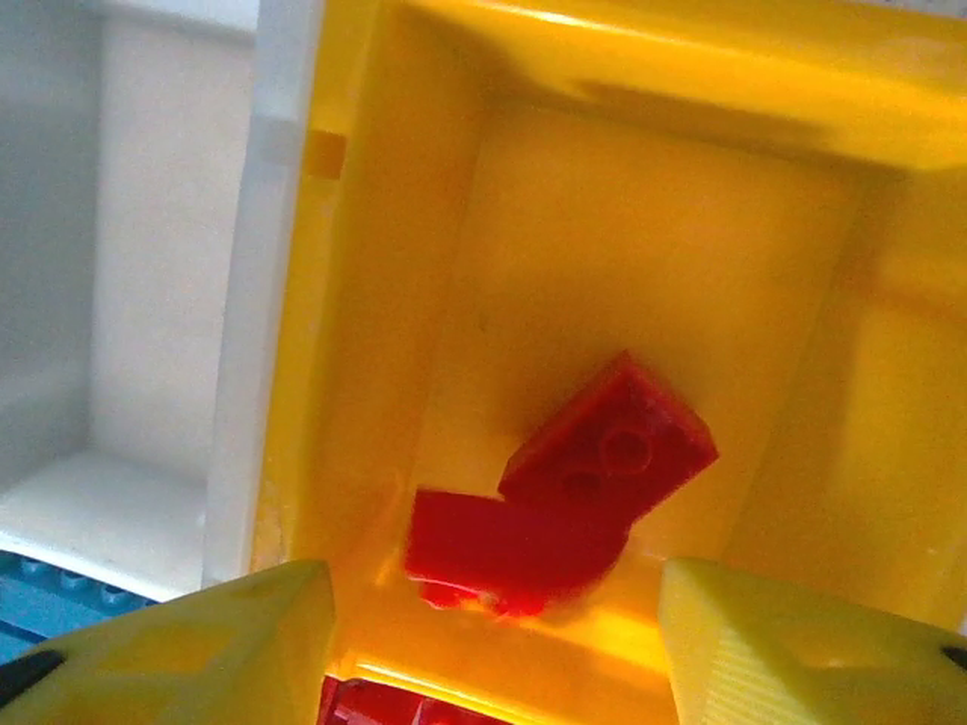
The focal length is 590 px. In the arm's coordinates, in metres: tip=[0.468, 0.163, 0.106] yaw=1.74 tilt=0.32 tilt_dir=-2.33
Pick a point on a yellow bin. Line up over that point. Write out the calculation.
Yellow bin: pixel (713, 188)
Where the gripper would land: (537, 465)
Error right in the image: about 0.042 m
Error up in the image: about 0.068 m
Image right, in the arm's axes = (cos(yaw), sin(yaw)) = (cos(1.74), sin(1.74)) = (-0.168, 0.986)
Image up, in the arm's axes = (-sin(yaw), cos(yaw)) = (-0.986, -0.168)
Move = error right * image right + error up * image up = 0.042 * (-0.168, 0.986) + 0.068 * (-0.986, -0.168) = (-0.074, 0.030) m
New position = tip + move = (0.468, 0.163) + (-0.074, 0.030) = (0.394, 0.193) m
Distance to move = sqrt((-0.074)^2 + 0.030^2) = 0.080 m
Lined up already (within 0.02 m)? 0.080 >= 0.02, so no
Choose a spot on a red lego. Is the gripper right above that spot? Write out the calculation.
Red lego: pixel (494, 552)
Where the gripper would land: (537, 465)
Error right in the image: about -0.006 m
Error up in the image: about -0.012 m
Image right, in the arm's axes = (cos(yaw), sin(yaw)) = (cos(1.74), sin(1.74)) = (-0.168, 0.986)
Image up, in the arm's axes = (-sin(yaw), cos(yaw)) = (-0.986, -0.168)
Move = error right * image right + error up * image up = -0.006 * (-0.168, 0.986) + (-0.012) * (-0.986, -0.168) = (0.013, -0.004) m
New position = tip + move = (0.468, 0.163) + (0.013, -0.004) = (0.481, 0.159) m
Distance to move = sqrt(0.013^2 + (-0.004)^2) = 0.014 m
Lined up (within 0.02 m)? 0.014 < 0.02, so yes
